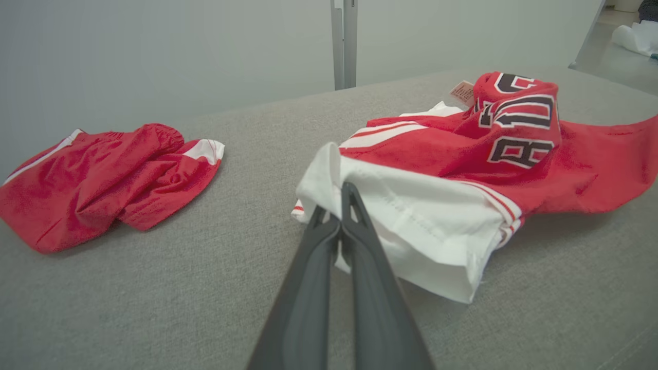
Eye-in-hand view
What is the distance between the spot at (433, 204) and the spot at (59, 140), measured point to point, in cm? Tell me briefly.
Straight-line distance, the spot at (433, 204) to the spot at (59, 140): 87.2 centimetres.

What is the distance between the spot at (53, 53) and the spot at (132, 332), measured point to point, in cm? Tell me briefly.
Straight-line distance, the spot at (53, 53) to the spot at (132, 332): 68.3 centimetres.

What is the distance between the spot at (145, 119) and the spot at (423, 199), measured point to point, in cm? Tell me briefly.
Straight-line distance, the spot at (145, 119) to the spot at (423, 199): 75.3 centimetres.

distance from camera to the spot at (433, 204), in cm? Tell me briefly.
The depth of the spot at (433, 204) is 13.5 centimetres.

